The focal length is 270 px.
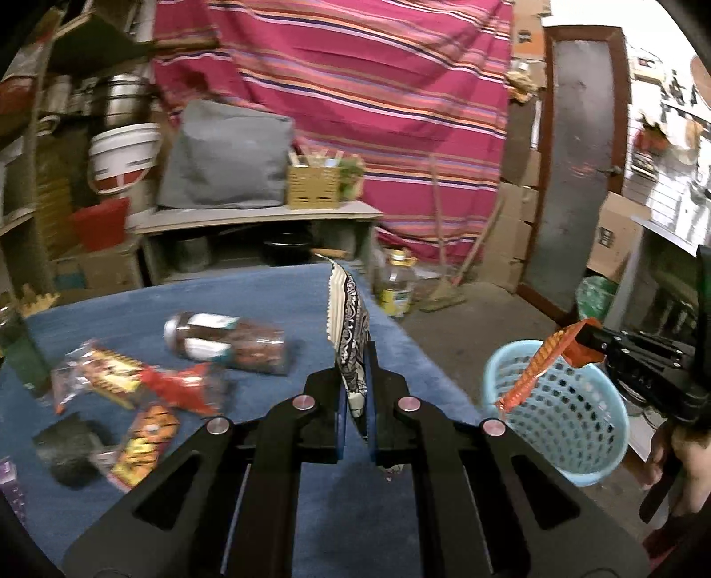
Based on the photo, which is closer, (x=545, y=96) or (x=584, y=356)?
(x=584, y=356)

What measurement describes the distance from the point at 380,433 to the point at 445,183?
153.2cm

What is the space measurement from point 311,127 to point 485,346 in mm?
1249

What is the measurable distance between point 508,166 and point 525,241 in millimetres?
495

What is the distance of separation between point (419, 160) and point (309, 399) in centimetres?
144.5

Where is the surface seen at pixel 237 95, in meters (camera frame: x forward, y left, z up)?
(0.830, 0.471, 0.744)

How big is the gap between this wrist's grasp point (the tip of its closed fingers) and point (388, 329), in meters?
0.253

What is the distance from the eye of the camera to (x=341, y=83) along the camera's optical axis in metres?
0.957

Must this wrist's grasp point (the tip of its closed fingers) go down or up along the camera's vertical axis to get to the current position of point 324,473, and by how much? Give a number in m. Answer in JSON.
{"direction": "down", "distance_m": 0.124}

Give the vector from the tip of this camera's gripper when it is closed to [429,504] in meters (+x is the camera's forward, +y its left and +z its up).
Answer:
(-0.091, -0.015, -0.008)

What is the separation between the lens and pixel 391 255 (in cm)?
124.2

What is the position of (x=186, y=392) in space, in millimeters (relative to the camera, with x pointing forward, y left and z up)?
(198, 151, -98)

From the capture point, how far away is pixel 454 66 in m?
1.057

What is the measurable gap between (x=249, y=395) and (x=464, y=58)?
1.714 m

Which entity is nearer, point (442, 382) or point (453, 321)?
point (442, 382)

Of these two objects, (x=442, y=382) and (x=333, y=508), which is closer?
(x=333, y=508)

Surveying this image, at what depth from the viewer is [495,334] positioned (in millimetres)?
1254

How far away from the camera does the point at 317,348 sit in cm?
33.2

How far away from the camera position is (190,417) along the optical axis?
0.218m

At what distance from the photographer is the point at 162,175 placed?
759 millimetres

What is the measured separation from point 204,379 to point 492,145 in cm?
173.5

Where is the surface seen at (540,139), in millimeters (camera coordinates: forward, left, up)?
(1240, -1140, 888)

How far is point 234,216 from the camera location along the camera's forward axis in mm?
729

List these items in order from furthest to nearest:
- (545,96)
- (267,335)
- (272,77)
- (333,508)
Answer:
(545,96) > (272,77) > (267,335) > (333,508)

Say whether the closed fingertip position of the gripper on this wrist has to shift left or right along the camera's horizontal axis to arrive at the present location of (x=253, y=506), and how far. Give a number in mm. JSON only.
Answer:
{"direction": "left", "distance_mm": 19}

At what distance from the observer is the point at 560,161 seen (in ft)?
3.818

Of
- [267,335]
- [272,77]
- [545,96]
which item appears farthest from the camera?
[545,96]
